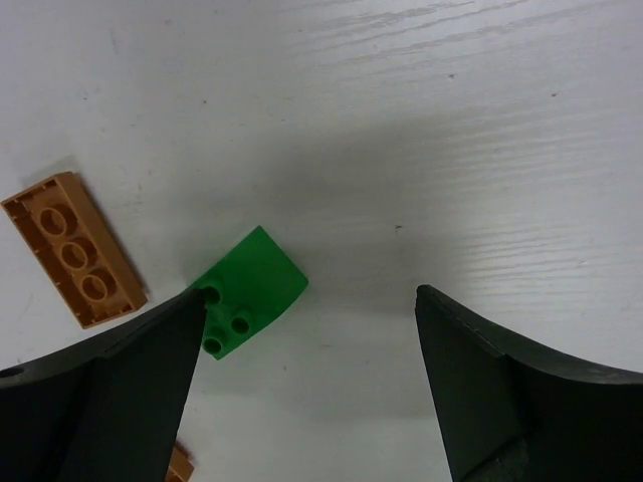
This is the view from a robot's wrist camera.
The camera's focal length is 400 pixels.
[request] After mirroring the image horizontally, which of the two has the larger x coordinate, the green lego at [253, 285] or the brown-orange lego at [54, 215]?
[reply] the brown-orange lego
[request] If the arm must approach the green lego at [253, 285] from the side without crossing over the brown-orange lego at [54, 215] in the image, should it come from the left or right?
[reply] right
